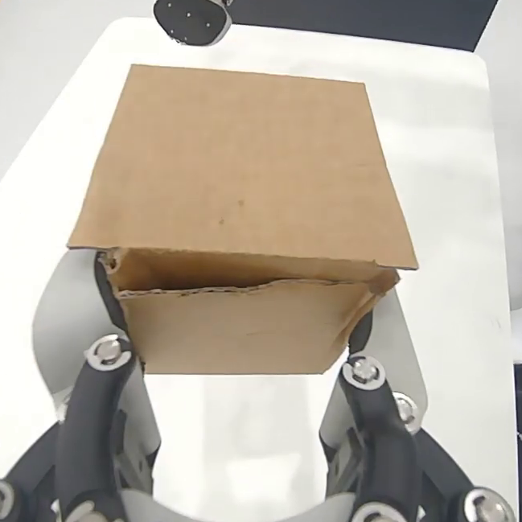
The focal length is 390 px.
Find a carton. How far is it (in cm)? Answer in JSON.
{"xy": [240, 211], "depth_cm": 9.4}
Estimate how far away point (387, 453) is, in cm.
7.2
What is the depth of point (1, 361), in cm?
37.4
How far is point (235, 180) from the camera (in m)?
0.100
